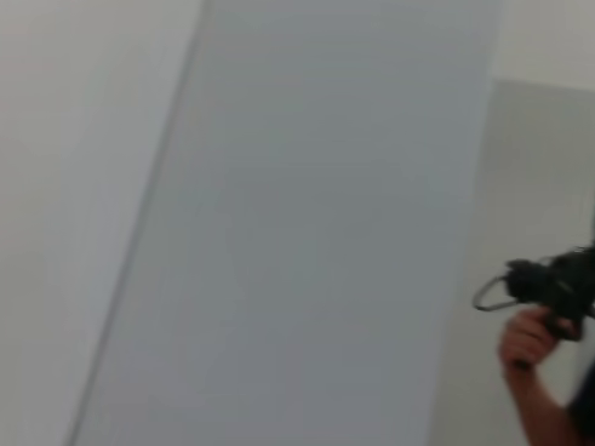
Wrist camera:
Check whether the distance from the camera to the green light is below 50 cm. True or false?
No green light visible
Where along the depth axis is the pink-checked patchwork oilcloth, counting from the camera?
Not in this picture
Estimate depth: pixel 496,116.
195.0 cm
how far away is the person from the camera in this shot
111.4 cm
